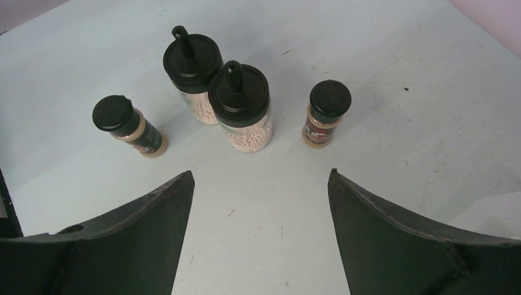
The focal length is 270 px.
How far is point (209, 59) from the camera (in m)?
0.28
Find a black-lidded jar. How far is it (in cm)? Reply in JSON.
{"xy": [330, 96], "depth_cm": 26.2}
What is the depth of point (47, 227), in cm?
33.9
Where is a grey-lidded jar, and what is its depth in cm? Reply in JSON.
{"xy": [239, 89], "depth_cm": 25.5}
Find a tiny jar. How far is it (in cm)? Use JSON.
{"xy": [118, 119], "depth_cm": 26.4}
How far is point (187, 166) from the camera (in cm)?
35.5
